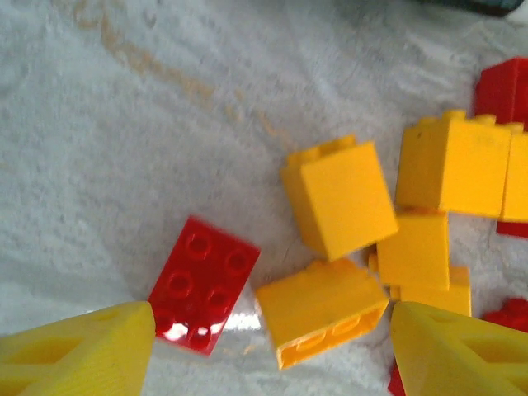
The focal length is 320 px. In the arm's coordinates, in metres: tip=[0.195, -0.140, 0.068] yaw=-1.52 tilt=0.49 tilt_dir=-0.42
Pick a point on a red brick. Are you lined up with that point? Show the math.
Red brick: pixel (202, 285)
Where the gripper would land: (250, 285)
Offset right in the picture ≈ -0.019 m
Offset up in the picture ≈ 0.002 m
Picture right, in the arm's axes = (cos(yaw), sin(yaw)) = (cos(-1.52), sin(-1.52)) = (0.051, -0.999)
Picture up, in the arm's axes = (-sin(yaw), cos(yaw)) = (0.999, 0.051)
Move = offset right · picture right + offset up · picture up = -0.019 · (0.051, -0.999) + 0.002 · (0.999, 0.051) = (0.001, 0.019) m
Goal = tip + move = (0.195, -0.140) + (0.001, 0.019) = (0.196, -0.121) m
Distance to move = √(0.001² + 0.019²) = 0.019 m
Lined up (within 0.02 m)? 0.019 < 0.02, so yes
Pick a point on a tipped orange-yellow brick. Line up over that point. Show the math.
Tipped orange-yellow brick: pixel (322, 309)
Where the gripper would land: (250, 285)
Offset right in the picture ≈ 0.025 m
Offset up in the picture ≈ -0.007 m
Picture right, in the arm's axes = (cos(yaw), sin(yaw)) = (cos(-1.52), sin(-1.52)) = (0.051, -0.999)
Picture up, in the arm's axes = (-sin(yaw), cos(yaw)) = (0.999, 0.051)
Move = offset right · picture right + offset up · picture up = 0.025 · (0.051, -0.999) + (-0.007) · (0.999, 0.051) = (-0.006, -0.025) m
Goal = tip + move = (0.195, -0.140) + (-0.006, -0.025) = (0.189, -0.165) m
Distance to move = √((-0.006)² + (-0.025)²) = 0.026 m
Lined up before moving (within 0.02 m)? 0.026 ≥ 0.02, so no
